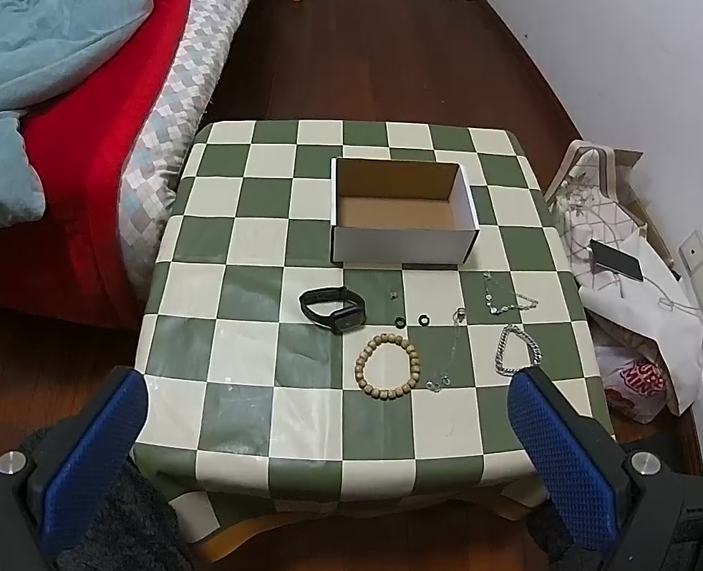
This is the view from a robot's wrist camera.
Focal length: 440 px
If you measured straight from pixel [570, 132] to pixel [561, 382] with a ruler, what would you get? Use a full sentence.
Measured in 3D, the distance from pixel [570, 132] to pixel [561, 382] is 124.7 centimetres.
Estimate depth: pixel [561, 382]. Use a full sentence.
The camera sees pixel [561, 382] at a depth of 48.2 centimetres.
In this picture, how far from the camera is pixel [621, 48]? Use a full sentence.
The range from the camera to pixel [621, 48] is 100.5 centimetres.
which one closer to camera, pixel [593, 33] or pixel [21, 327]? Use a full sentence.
Measured from the camera, the closer of pixel [593, 33] and pixel [21, 327] is pixel [21, 327].
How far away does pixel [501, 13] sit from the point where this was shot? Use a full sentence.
The camera sees pixel [501, 13] at a depth of 183.3 centimetres.
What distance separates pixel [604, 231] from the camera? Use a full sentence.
The camera sees pixel [604, 231] at a depth of 94.6 centimetres.
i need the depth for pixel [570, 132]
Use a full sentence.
Relative to the camera, pixel [570, 132] sits at a depth of 138.8 centimetres.
